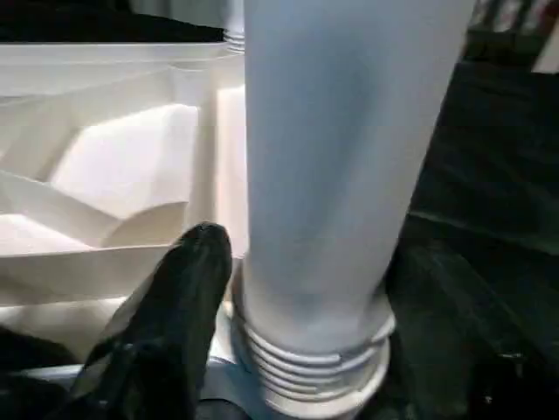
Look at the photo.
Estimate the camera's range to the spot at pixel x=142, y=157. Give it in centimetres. 25.4 centimetres
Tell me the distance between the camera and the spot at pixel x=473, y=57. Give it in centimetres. 97.0 centimetres
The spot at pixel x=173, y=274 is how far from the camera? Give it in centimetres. 6.2 centimetres
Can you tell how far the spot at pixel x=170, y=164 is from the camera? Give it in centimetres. 24.6 centimetres
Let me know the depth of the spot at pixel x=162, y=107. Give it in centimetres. 31.3 centimetres
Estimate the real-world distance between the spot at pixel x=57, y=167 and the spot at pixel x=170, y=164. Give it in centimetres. 7.8 centimetres
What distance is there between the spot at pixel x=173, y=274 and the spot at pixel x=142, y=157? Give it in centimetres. 21.5 centimetres
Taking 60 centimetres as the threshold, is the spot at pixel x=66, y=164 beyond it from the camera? nope
